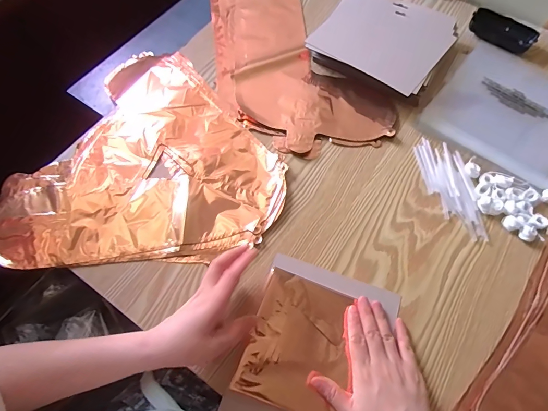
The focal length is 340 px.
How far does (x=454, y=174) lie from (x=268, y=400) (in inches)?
15.27

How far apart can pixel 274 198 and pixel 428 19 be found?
0.423 metres

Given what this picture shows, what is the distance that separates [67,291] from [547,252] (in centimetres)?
101.2

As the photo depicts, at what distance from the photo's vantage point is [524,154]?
1.683ft

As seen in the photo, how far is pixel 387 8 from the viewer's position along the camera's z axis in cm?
60.0

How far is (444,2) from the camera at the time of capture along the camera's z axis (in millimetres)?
664

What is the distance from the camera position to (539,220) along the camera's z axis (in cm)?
46.3

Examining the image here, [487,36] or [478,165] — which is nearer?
[478,165]

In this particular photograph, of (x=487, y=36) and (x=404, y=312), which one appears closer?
(x=404, y=312)

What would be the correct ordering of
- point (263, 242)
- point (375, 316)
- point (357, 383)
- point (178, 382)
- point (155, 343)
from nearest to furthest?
point (155, 343) → point (357, 383) → point (375, 316) → point (263, 242) → point (178, 382)

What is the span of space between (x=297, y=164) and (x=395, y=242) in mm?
176

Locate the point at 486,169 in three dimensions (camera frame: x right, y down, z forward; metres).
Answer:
(0.309, -0.053, 0.500)

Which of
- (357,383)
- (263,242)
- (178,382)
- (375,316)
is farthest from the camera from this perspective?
(178,382)

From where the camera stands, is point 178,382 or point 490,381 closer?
point 490,381

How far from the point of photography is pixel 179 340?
0.327 meters

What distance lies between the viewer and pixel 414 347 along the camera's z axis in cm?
40.4

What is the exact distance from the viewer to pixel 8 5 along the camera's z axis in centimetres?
71.5

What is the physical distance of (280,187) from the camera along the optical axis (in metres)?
0.486

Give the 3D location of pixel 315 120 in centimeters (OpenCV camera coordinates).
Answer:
(6.5, -13.4, 53.8)

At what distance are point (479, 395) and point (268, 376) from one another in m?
0.234

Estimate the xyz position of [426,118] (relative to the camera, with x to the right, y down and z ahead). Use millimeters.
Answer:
(240, -137, 539)

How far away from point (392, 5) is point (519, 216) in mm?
409

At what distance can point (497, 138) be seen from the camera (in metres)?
0.525
